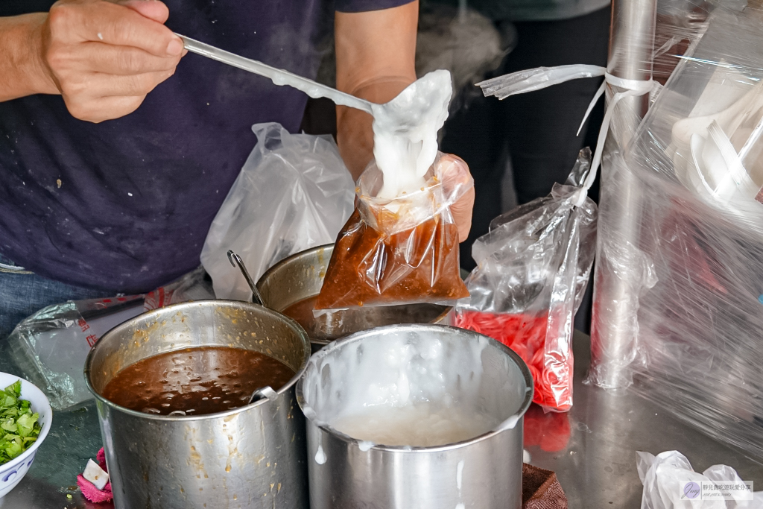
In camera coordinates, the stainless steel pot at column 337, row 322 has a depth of 0.998 meters.
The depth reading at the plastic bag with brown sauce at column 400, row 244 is 0.947 meters.
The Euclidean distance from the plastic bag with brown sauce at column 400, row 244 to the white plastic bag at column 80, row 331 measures 0.374 meters.
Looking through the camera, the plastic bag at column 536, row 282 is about 1.031 meters away.
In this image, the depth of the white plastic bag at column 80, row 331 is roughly 1.088 meters.
